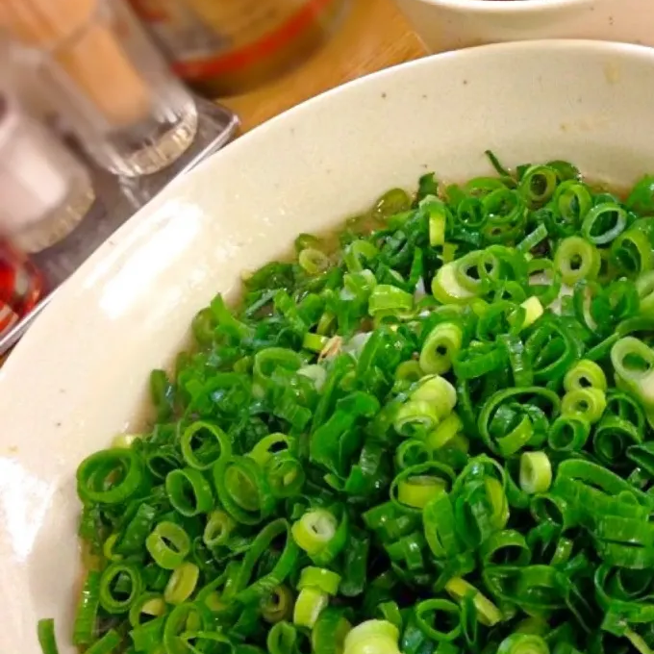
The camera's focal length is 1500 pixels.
object width the clear plastic container at <115, 90> (cm) = 3
the clear plastic container at <115, 90> distance to camera (cm) = 43
